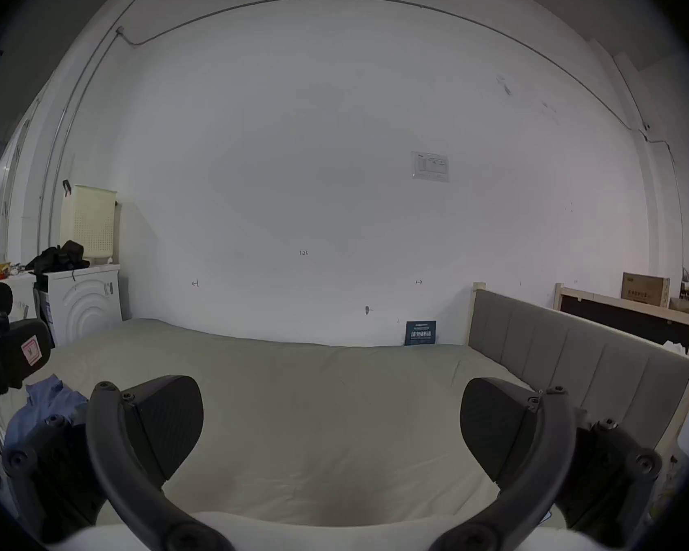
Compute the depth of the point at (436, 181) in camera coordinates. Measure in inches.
around 44.7 in
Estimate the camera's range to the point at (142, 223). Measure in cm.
around 108.9 cm
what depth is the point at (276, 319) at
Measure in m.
around 1.171 m
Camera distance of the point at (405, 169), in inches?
around 44.3 in
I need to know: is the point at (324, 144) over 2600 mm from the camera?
no
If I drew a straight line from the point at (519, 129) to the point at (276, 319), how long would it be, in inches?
around 80.0 in
